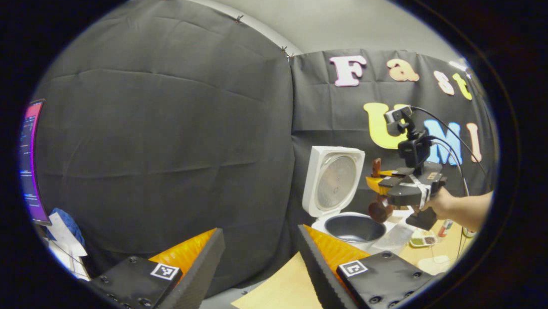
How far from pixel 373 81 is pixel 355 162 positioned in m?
0.826

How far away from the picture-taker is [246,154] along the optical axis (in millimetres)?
835

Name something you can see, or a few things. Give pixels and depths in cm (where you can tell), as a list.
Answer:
- pale wooden desk [280,297]
- white rice cooker [336,197]: 53.6 cm

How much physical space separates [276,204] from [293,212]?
0.598ft

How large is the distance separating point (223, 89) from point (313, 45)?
2646 millimetres

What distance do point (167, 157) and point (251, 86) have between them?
65.3 centimetres

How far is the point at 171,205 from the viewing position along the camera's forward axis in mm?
504

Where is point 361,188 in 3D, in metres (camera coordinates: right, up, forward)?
(0.561, -0.234, 0.894)

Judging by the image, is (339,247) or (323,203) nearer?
(339,247)

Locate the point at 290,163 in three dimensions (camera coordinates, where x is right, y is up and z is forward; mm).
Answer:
(120, -69, 1147)

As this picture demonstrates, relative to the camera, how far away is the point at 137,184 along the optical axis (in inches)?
15.83

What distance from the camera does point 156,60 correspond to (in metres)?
0.400

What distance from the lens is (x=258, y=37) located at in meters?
0.925

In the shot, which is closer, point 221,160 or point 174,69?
point 174,69

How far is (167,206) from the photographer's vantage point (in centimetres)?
48.9

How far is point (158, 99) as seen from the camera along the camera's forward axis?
17.60 inches

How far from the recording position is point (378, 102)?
0.862m

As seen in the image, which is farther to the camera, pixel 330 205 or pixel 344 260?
pixel 330 205
